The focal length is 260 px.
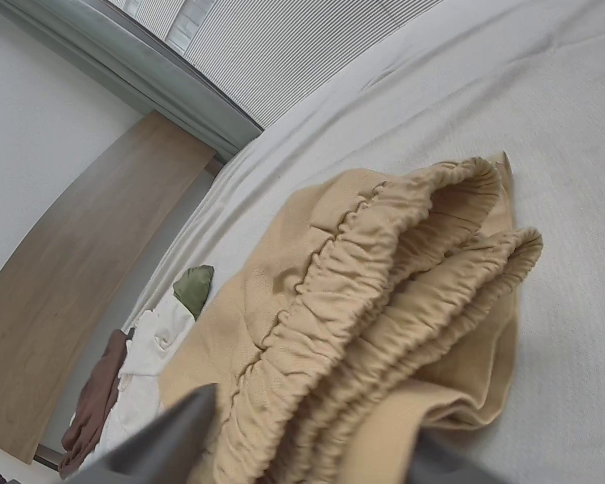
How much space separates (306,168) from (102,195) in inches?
35.82

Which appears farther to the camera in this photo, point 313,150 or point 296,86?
point 296,86

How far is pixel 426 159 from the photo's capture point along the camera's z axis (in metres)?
0.194

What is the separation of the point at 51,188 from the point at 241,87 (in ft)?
2.938

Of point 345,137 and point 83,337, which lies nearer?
point 345,137

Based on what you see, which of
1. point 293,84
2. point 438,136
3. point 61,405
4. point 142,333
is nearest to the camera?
point 438,136

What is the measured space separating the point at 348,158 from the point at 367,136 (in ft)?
0.118

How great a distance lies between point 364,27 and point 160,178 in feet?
3.229

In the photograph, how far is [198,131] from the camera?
1.138 m

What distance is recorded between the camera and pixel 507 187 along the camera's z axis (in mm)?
125

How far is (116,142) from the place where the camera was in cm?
93.5

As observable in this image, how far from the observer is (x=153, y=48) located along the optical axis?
0.898m

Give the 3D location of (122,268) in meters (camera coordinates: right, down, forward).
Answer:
(-0.649, 0.093, 0.825)

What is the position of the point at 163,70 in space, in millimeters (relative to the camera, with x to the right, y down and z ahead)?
(-569, -727, 902)

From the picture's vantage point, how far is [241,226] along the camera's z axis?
17.28 inches

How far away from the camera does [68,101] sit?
0.855 meters

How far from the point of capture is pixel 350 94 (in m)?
0.477

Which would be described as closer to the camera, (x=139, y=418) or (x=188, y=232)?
(x=139, y=418)

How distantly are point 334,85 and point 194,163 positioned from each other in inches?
30.21

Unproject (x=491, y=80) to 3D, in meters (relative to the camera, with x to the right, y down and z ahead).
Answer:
(0.168, -0.142, 0.183)

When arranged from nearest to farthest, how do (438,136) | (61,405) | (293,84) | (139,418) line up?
(438,136) < (139,418) < (61,405) < (293,84)

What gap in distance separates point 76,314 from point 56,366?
0.189 m

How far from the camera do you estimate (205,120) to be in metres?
1.087
